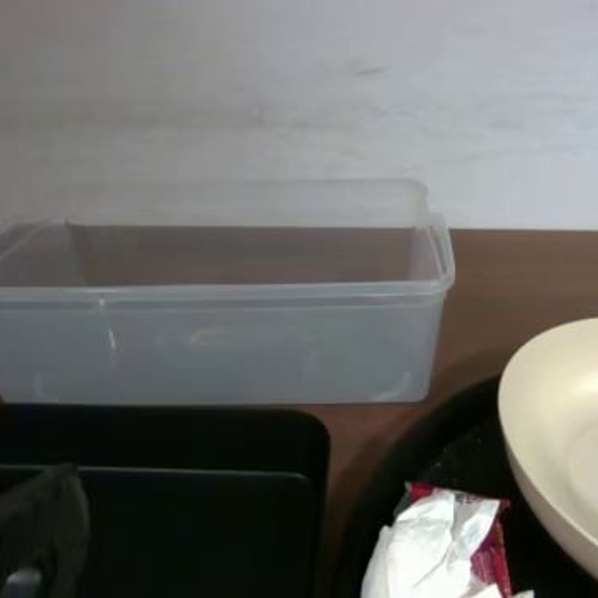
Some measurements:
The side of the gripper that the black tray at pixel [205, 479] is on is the left.
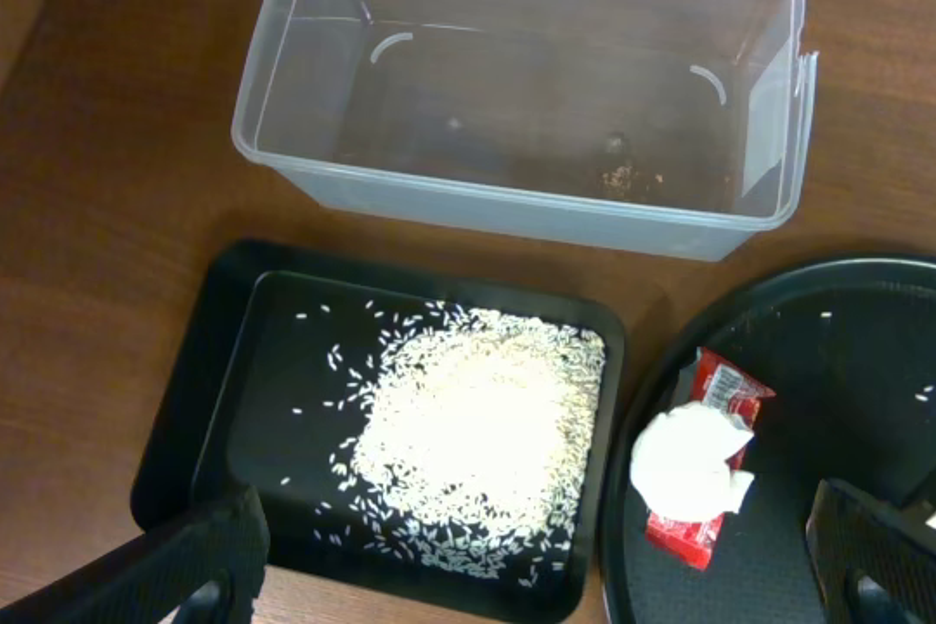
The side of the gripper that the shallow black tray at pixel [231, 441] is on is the left.
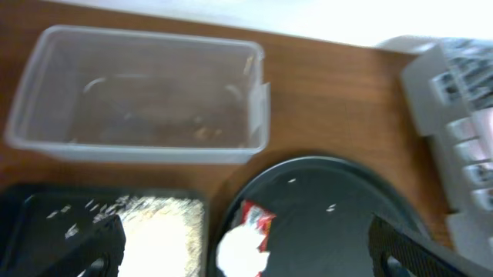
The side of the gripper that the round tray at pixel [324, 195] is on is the right.
